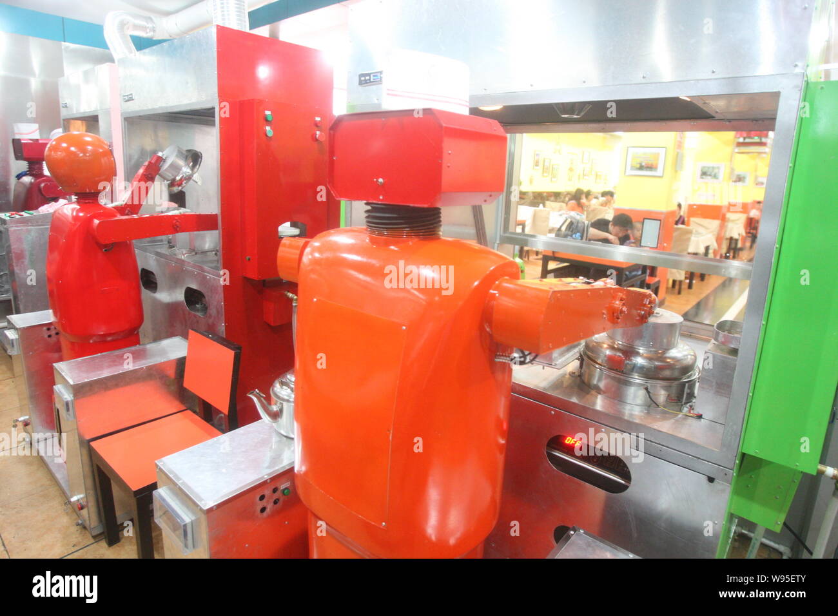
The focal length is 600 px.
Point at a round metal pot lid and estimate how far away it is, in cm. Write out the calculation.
Pixel: (652, 332)
Endpoints: (608, 337), (681, 326)
Size in pixels = sqrt((681 - 608)^2 + (337 - 326)^2) = 74 px
Actual size ≈ 24.0 cm
Depth = focal length * actual size / size in pixels = 600 * 24.0 / 74 = 194.6 cm
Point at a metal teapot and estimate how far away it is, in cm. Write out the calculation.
Pixel: (278, 404)
Endpoints: (276, 379), (280, 433)
Size in pixels = sqrt((280 - 276)^2 + (433 - 379)^2) = 54 px
Actual size ≈ 18.6 cm
Depth = focal length * actual size / size in pixels = 600 * 18.6 / 54 = 206.7 cm
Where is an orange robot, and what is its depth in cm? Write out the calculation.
Pixel: (418, 340)
Endpoints: (394, 555), (438, 112)
Size in pixels = sqrt((438 - 394)^2 + (555 - 112)^2) = 445 px
Actual size ≈ 110.5 cm
Depth = focal length * actual size / size in pixels = 600 * 110.5 / 445 = 149.0 cm
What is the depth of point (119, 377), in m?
2.565
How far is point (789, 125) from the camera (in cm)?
150.2
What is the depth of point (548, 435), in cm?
201.7
